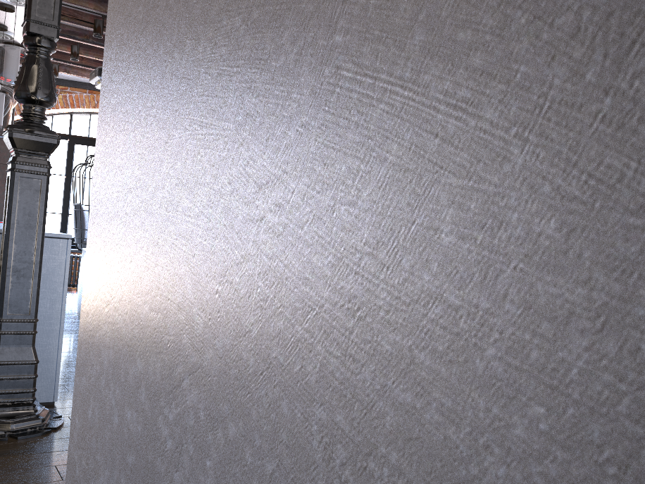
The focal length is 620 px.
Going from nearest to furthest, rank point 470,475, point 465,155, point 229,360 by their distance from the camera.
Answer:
point 470,475, point 465,155, point 229,360

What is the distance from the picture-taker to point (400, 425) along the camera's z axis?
371 mm

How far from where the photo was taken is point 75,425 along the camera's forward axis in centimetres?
107

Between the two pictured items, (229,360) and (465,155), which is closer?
(465,155)

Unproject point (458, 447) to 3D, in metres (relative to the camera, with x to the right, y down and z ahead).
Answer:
(0.07, 0.11, 0.33)

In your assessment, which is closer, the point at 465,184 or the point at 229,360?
the point at 465,184

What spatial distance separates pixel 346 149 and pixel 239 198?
0.17m

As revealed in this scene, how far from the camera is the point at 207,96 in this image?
2.21 feet

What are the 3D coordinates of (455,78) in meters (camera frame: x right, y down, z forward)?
(0.08, -0.09, 0.36)

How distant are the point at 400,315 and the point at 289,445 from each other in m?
0.16

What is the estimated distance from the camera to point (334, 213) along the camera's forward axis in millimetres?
448

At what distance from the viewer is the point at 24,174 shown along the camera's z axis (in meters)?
2.67

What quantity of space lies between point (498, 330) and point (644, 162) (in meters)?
0.11

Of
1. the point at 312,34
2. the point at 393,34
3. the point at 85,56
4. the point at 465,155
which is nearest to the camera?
the point at 465,155

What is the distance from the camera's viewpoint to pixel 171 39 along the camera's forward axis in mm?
792

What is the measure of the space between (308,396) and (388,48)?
9.9 inches

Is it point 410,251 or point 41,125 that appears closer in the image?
point 410,251

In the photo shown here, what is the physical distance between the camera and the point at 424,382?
14.0 inches

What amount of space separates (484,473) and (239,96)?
0.42 meters

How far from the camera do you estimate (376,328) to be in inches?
15.7

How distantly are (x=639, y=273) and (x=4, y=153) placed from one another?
20.0ft

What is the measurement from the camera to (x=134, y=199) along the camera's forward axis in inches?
34.5

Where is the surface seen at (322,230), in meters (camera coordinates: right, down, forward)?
(0.00, -0.01, 0.46)
